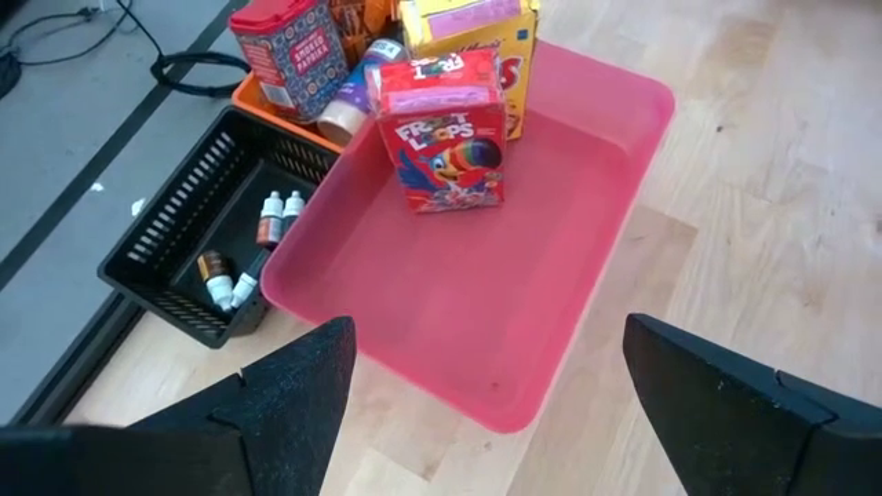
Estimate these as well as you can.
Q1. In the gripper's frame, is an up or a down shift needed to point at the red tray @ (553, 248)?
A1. down

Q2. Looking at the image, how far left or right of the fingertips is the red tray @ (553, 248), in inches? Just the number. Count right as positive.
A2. 2.8

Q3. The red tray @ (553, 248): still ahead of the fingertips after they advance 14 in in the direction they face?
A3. no

